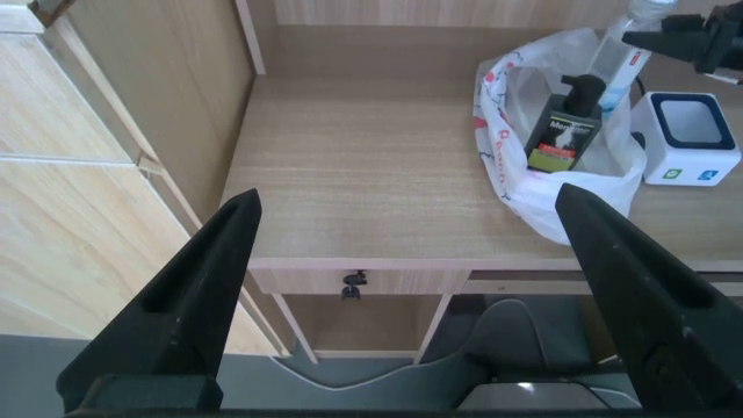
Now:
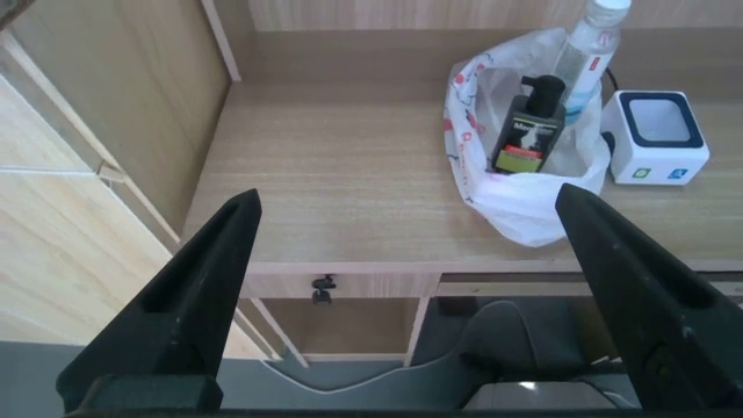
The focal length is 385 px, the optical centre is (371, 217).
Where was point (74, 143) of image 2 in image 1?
[118, 133]
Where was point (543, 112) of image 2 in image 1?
[581, 111]
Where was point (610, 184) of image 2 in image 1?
[641, 184]
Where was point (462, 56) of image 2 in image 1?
[489, 54]
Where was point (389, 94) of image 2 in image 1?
[416, 91]
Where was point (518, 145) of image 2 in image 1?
[552, 144]
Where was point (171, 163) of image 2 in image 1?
[202, 156]
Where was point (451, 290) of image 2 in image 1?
[476, 288]
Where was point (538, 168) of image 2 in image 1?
[570, 168]
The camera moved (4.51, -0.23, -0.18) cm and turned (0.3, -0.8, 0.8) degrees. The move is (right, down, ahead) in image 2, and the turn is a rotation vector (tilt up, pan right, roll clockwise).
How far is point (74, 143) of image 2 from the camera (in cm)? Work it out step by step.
Match in image 1: (118, 133)
Lens distortion: small
Without the rotation = (118, 133) rotated by (-0.3, 0.8, -0.8) degrees = (125, 139)
Shift in x = 125 - 74 = 51 px
Pixels from centre = 125 - 371 = -246 px
Depth = (focal length · move right - pixels from centre · move ahead) / shift = (385 · 4.51 - (-246) · (-0.18)) / 51 = (1736.35 - 44.28) / 51 = 1692.07 / 51 = 33.2 cm
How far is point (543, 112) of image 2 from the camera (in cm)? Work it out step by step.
Match in image 1: (581, 111)
Lens distortion: small
Without the rotation = (581, 111) rotated by (-0.3, 0.8, -0.8) degrees = (586, 109)
Shift in x = 586 - 543 = 43 px
Pixels from centre = 586 - 371 = 215 px
Depth = (focal length · move right - pixels from centre · move ahead) / shift = (385 · 4.51 - 215 · (-0.18)) / 43 = (1736.35 - (-38.7)) / 43 = 1775.05 / 43 = 41.3 cm
